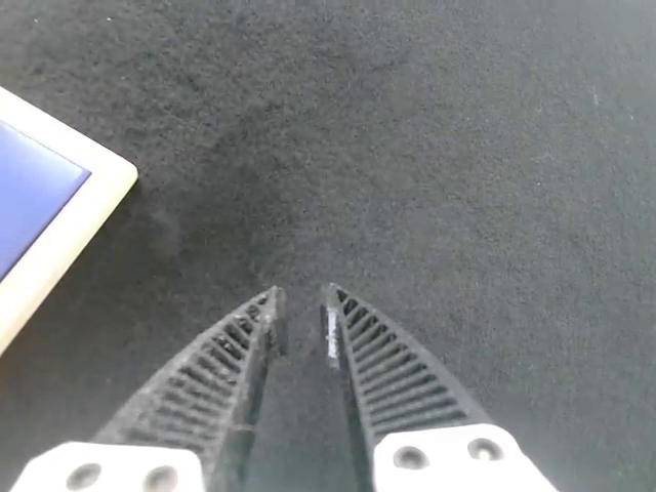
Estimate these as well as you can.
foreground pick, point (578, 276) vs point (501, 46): point (578, 276)
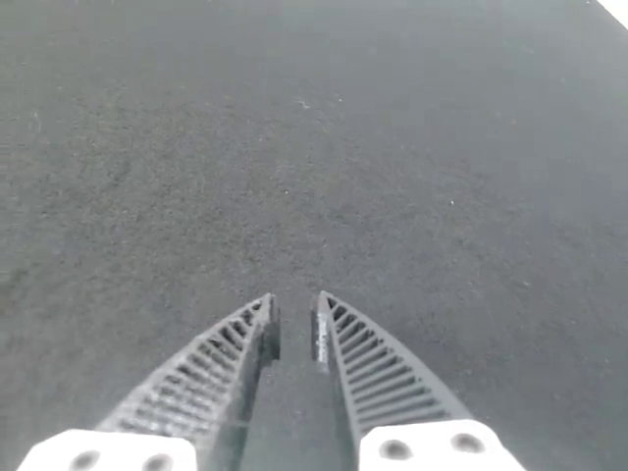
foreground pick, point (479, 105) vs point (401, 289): point (401, 289)
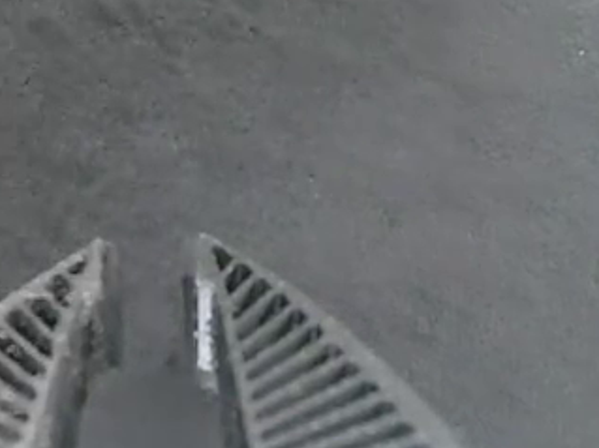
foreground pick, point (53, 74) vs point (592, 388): point (53, 74)
